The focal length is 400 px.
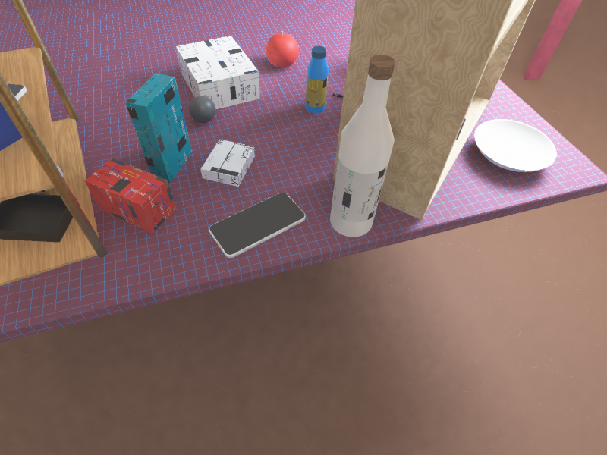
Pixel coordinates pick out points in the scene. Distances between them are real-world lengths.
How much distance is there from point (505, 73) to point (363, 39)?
87.26 inches

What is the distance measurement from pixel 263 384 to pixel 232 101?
0.81m

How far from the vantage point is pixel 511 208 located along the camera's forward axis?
763 mm

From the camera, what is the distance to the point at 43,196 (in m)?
0.70

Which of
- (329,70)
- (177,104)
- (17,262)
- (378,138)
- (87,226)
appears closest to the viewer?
(378,138)

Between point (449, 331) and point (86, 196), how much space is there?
44.51 inches

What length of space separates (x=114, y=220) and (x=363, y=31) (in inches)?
20.02

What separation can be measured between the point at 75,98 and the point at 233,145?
1.396ft

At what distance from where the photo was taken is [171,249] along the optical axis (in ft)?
2.19

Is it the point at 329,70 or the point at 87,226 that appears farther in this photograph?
the point at 329,70

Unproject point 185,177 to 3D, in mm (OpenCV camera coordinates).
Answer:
(-228, -97, 775)

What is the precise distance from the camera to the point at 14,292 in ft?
2.00

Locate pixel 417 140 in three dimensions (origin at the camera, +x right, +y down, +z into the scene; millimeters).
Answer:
(176, -134, 620)

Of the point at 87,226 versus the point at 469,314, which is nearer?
the point at 87,226

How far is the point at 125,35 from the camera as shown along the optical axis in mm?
1116

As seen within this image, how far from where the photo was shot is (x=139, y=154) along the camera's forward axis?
0.81 m

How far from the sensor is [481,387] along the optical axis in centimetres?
121.3

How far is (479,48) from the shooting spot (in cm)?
48.7

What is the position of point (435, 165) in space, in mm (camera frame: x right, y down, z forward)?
(208, -97, 632)

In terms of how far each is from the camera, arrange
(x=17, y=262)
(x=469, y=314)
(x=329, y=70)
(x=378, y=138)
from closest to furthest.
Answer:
(x=378, y=138) < (x=17, y=262) < (x=329, y=70) < (x=469, y=314)

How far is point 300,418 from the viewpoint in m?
1.14

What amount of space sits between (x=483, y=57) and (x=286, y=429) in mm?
1033

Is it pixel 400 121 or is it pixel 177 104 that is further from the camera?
pixel 177 104
